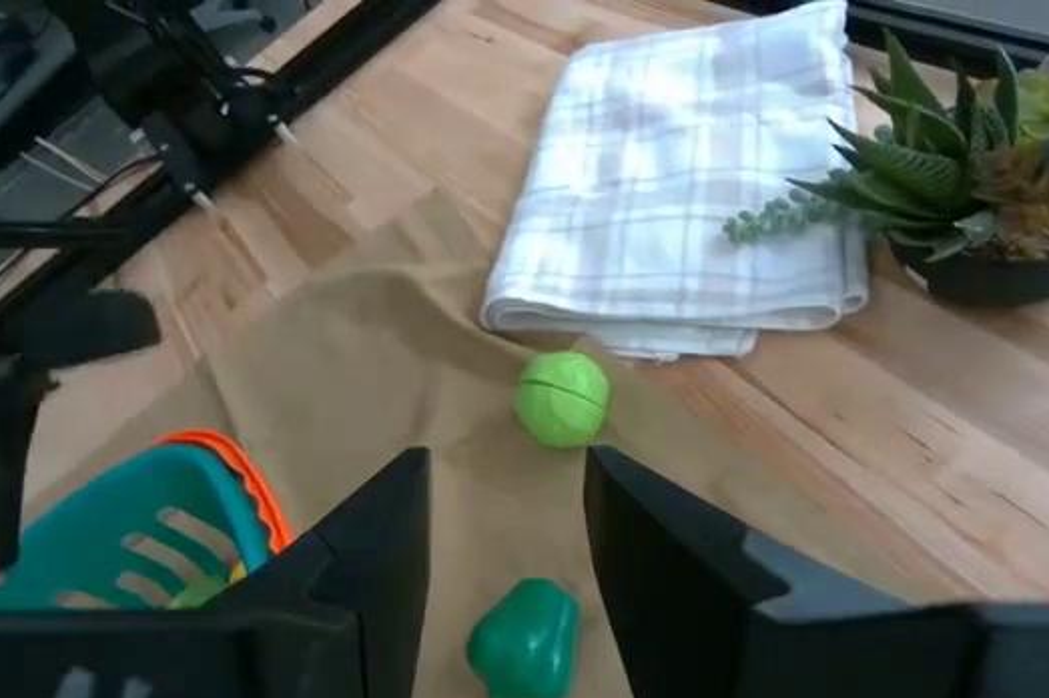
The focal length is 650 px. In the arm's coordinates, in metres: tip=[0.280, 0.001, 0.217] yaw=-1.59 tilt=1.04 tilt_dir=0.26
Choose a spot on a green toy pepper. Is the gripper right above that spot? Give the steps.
Green toy pepper: at (524, 640)
Going straight down, the gripper lands at: (700, 683)
Gap right in the picture ~ -0.063 m
Gap up in the picture ~ 0.015 m
Picture right, in the arm's axes = (cos(yaw), sin(yaw)) = (cos(-1.59), sin(-1.59)) = (-0.019, -1.000)
Picture up, in the arm's axes = (-sin(yaw), cos(yaw)) = (1.000, -0.019)
Move = gap right * picture right + gap up * picture up = -0.063 * (-0.019, -1.000) + 0.015 * (1.000, -0.019) = (0.016, 0.063) m
Target = tip + move = (0.280, 0.001) + (0.016, 0.063) = (0.296, 0.064) m
Distance to move = sqrt(0.016**2 + 0.063**2) = 0.065 m
Lined up (within 0.02 m)? 0.065 >= 0.02, so no
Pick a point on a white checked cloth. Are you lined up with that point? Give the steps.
White checked cloth: at (688, 109)
Going straight down, the gripper lands at: (700, 683)
Gap right in the picture ~ 0.068 m
Gap up in the picture ~ 0.335 m
Picture right, in the arm's axes = (cos(yaw), sin(yaw)) = (cos(-1.59), sin(-1.59)) = (-0.019, -1.000)
Picture up, in the arm's axes = (-sin(yaw), cos(yaw)) = (1.000, -0.019)
Move = gap right * picture right + gap up * picture up = 0.068 * (-0.019, -1.000) + 0.335 * (1.000, -0.019) = (0.334, -0.074) m
Target = tip + move = (0.280, 0.001) + (0.334, -0.074) = (0.614, -0.073) m
Distance to move = sqrt(0.334**2 + (-0.074)**2) = 0.342 m
Lined up (within 0.02 m)? 0.342 >= 0.02, so no
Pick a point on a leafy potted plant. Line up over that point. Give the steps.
Leafy potted plant: at (959, 183)
Going straight down, the gripper lands at: (700, 683)
Gap right in the picture ~ 0.148 m
Gap up in the picture ~ 0.164 m
Picture right, in the arm's axes = (cos(yaw), sin(yaw)) = (cos(-1.59), sin(-1.59)) = (-0.019, -1.000)
Picture up, in the arm's axes = (-sin(yaw), cos(yaw)) = (1.000, -0.019)
Move = gap right * picture right + gap up * picture up = 0.148 * (-0.019, -1.000) + 0.164 * (1.000, -0.019) = (0.161, -0.151) m
Target = tip + move = (0.280, 0.001) + (0.161, -0.151) = (0.441, -0.150) m
Distance to move = sqrt(0.161**2 + (-0.151)**2) = 0.221 m
Lined up before the move (within 0.02 m)? 0.221 >= 0.02, so no
